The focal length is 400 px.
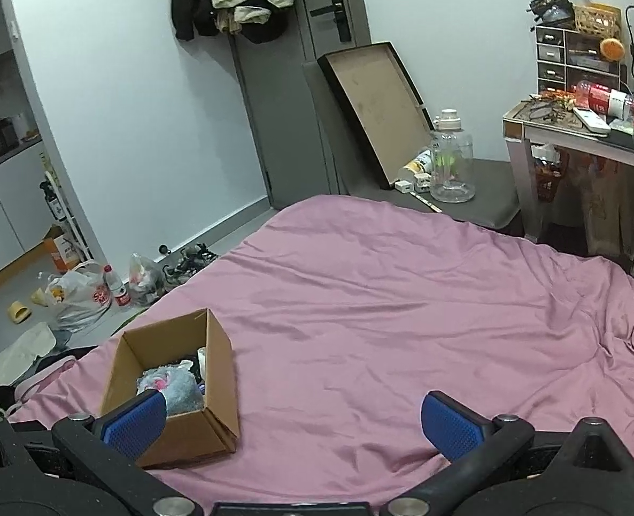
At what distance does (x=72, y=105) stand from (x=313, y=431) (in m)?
1.448

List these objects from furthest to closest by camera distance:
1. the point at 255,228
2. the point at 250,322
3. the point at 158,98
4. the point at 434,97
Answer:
the point at 255,228 > the point at 158,98 > the point at 434,97 > the point at 250,322

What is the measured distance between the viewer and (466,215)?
861 mm

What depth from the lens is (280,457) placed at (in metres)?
0.413

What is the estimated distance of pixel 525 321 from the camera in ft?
1.706

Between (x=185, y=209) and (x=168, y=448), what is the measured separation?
4.803 feet

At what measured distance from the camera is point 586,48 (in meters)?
0.674

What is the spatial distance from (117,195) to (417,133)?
1.163 meters

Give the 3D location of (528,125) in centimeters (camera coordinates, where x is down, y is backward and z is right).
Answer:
(-24.2, -61.3, 37.6)

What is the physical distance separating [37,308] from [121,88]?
1193 millimetres

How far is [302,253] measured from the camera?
0.787m

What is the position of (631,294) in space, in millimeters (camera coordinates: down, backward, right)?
(42, -488, 502)

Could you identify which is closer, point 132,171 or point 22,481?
point 22,481

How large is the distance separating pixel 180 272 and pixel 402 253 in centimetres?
105.3

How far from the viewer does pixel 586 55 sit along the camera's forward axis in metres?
0.678

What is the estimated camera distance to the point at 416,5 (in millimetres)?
1038

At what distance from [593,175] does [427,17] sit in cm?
66.7

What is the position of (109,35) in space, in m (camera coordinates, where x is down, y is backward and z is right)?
(-0.906, -1.242, -0.792)

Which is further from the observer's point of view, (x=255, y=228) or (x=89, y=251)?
(x=255, y=228)

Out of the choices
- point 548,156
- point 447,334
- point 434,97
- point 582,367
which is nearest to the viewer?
point 582,367

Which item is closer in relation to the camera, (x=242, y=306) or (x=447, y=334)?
(x=447, y=334)

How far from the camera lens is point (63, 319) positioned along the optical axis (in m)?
1.420

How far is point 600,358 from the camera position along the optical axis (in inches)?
16.47
